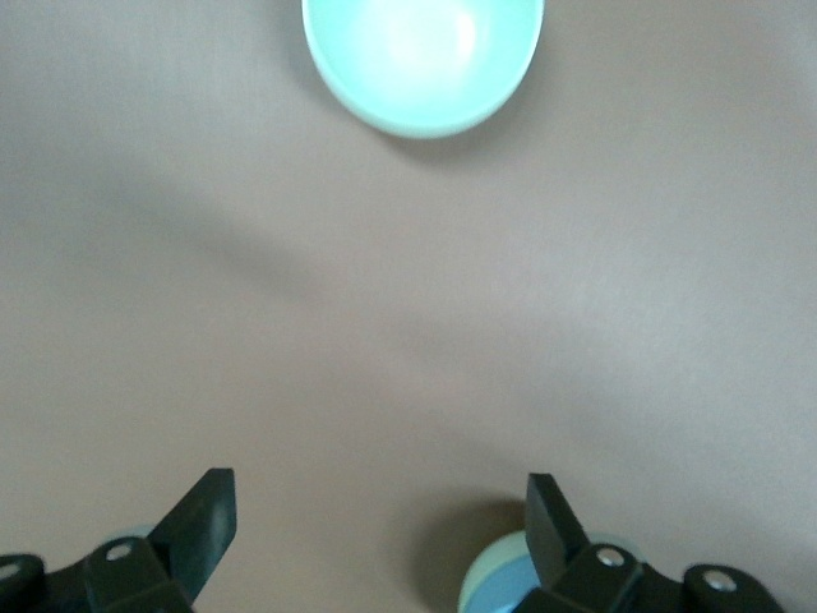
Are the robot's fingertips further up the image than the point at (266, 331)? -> No.
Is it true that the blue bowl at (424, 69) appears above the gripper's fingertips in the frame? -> Yes.
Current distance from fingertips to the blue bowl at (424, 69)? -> Around 10.7 in.
